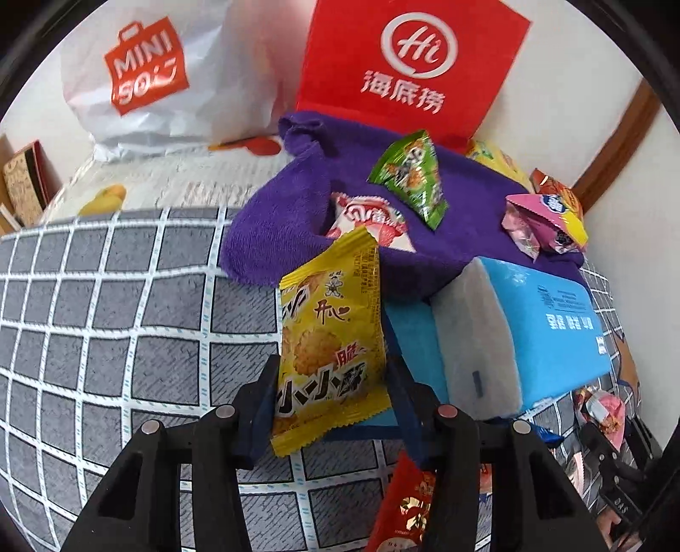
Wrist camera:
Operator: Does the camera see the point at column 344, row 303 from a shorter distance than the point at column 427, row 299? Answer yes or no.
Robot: yes
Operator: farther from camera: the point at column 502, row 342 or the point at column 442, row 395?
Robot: the point at column 442, row 395
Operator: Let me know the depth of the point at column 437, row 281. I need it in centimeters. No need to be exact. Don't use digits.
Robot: fifteen centimetres
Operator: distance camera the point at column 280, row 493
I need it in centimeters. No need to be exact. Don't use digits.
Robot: nine centimetres
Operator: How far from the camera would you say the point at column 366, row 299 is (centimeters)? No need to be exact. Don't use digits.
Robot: nine centimetres
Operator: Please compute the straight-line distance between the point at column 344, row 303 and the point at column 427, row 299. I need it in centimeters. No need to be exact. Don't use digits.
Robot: ten centimetres
